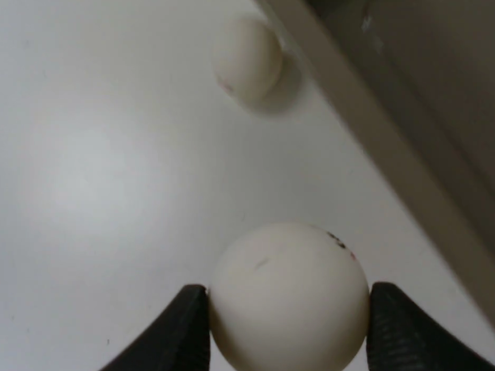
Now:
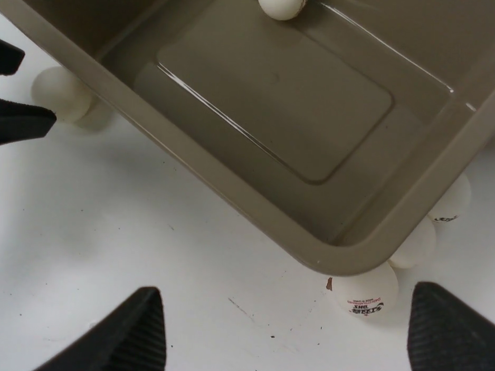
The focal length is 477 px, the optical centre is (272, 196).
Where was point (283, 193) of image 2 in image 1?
out of view
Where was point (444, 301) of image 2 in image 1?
on the gripper
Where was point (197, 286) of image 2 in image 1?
hidden
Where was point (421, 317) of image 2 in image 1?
on the gripper
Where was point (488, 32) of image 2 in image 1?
out of view
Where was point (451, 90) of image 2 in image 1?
out of view
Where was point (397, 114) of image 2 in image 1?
out of view
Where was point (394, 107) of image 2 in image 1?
out of view
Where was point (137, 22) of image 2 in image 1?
out of view
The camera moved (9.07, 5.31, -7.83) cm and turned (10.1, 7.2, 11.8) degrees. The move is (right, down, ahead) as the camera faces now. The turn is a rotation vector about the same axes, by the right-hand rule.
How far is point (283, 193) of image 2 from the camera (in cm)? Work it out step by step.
Same point in image 1: out of view, so can't triangulate
Depth ~ 34.4 cm
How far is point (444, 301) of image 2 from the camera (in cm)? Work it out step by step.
Same point in image 1: it moves with the camera, so can't triangulate
Depth ~ 10.3 cm
